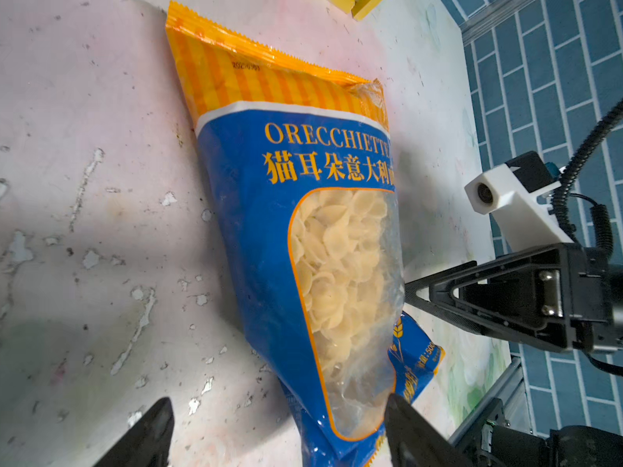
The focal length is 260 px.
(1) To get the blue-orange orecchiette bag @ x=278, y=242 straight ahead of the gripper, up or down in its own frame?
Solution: In gripper coordinates, the vertical direction toward the blue-orange orecchiette bag @ x=278, y=242 is up.
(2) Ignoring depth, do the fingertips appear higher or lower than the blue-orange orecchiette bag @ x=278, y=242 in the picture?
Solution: The fingertips are lower in the picture.
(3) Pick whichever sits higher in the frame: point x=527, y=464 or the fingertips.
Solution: In the frame, the fingertips appear higher than point x=527, y=464.
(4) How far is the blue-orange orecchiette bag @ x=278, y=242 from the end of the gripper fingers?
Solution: The gap between the jaw tips and the blue-orange orecchiette bag @ x=278, y=242 is about 68 mm.
